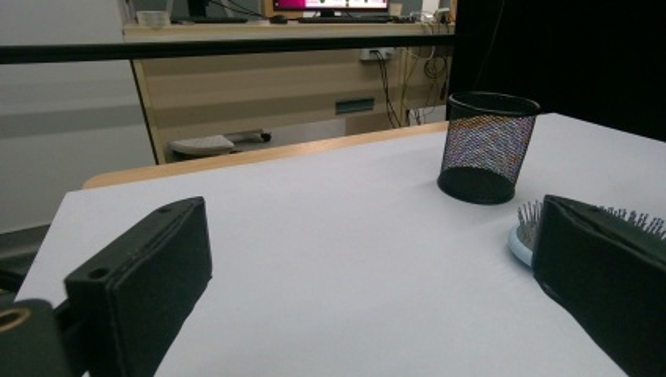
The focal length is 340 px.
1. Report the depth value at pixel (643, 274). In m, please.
I'd say 0.063 m.
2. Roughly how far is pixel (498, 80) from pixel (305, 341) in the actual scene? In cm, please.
They're about 154.8 cm apart.
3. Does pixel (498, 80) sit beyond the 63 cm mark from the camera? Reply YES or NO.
YES
